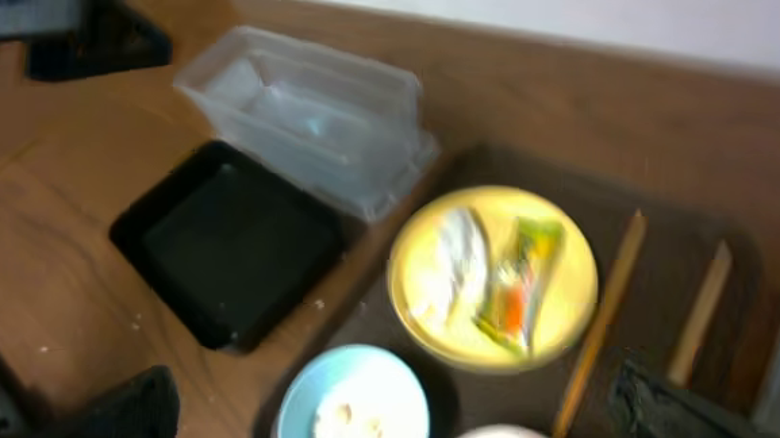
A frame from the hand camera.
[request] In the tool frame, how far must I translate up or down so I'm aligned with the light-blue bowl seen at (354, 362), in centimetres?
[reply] 18.0 centimetres down
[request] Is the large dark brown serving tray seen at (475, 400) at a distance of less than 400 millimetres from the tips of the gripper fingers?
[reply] yes
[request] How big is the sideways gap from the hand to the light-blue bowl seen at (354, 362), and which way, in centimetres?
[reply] 2.8 centimetres left
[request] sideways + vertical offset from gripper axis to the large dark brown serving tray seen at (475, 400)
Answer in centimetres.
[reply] 7.4 centimetres right, 20.2 centimetres down
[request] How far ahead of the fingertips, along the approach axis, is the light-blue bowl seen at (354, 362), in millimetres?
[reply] approx. 227 millimetres
